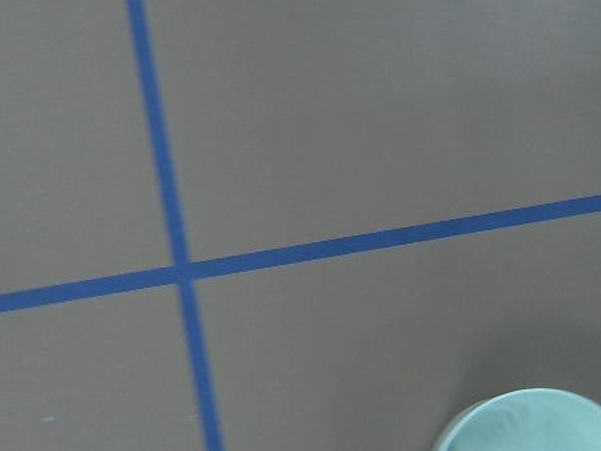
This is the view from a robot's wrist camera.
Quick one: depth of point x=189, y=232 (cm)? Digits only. 36.2
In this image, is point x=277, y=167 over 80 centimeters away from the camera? nope
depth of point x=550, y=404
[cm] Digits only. 34.8
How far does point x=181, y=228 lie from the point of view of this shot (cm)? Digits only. 36.2
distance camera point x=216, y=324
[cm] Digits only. 35.7
